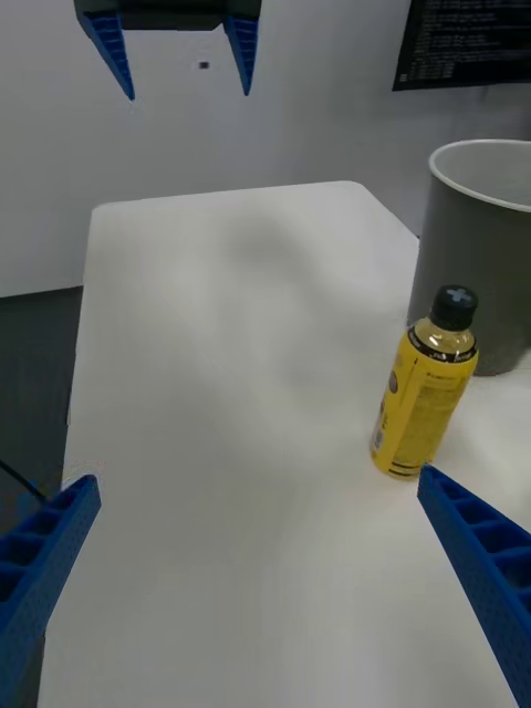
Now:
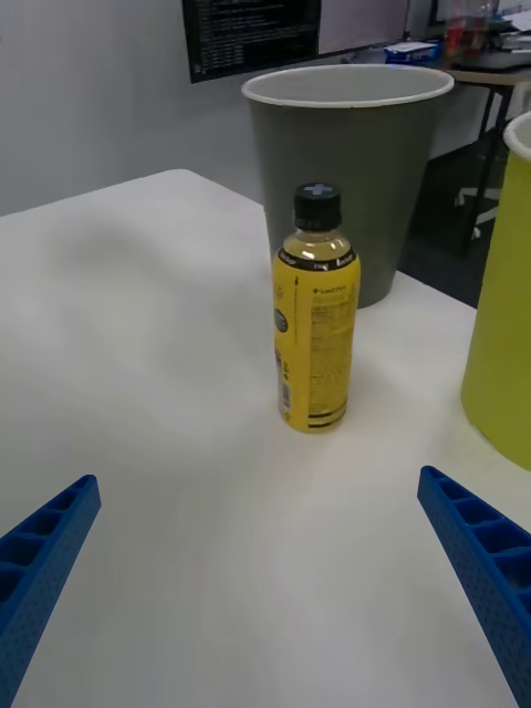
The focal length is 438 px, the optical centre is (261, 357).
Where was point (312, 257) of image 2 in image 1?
[436, 345]
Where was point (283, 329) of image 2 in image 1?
[393, 390]
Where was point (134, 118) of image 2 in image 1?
[327, 112]
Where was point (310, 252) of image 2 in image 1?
[435, 340]
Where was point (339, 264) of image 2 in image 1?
[456, 359]
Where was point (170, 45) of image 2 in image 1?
[384, 47]
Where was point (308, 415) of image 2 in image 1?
[391, 461]
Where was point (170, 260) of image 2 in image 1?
[320, 275]
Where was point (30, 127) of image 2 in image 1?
[234, 106]
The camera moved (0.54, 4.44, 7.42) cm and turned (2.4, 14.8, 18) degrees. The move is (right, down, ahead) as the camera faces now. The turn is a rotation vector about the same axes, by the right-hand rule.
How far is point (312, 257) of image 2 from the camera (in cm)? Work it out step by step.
Match in image 1: (436, 345)
Lens distortion: small
Corrected for the turn = (436, 345) rotated by (-2.4, -14.8, -18) degrees = (308, 330)
Parallax in y = 330 - 257 = 73 px
Pixels from centre = 330 - 357 = -27 px
Depth = (focal length * move down - pixels from centre * move ahead) / parallax = (438 * 4.44 - (-27) * 7.42) / 73 = (1944.72 - (-200.34)) / 73 = 2145.06 / 73 = 29.4 cm
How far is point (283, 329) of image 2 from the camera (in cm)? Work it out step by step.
Match in image 1: (393, 390)
Lens distortion: small
Corrected for the turn = (393, 390) rotated by (-2.4, -14.8, -18) degrees = (284, 383)
Parallax in y = 383 - 329 = 54 px
Pixels from centre = 383 - 357 = 26 px
Depth = (focal length * move down - pixels from centre * move ahead) / parallax = (438 * 4.44 - 26 * 7.42) / 54 = (1944.72 - 192.92) / 54 = 1751.8 / 54 = 32.4 cm
